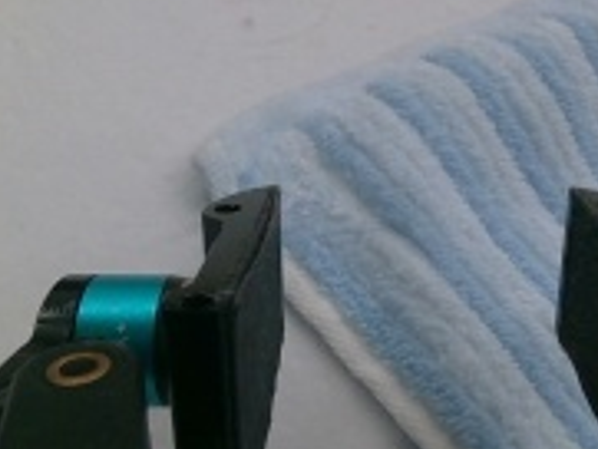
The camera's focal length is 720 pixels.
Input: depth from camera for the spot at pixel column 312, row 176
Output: I'd say 0.154 m.
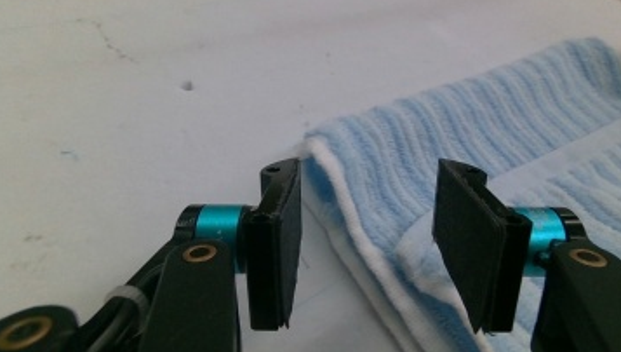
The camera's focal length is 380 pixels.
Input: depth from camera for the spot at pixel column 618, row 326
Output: I'd say 0.050 m.
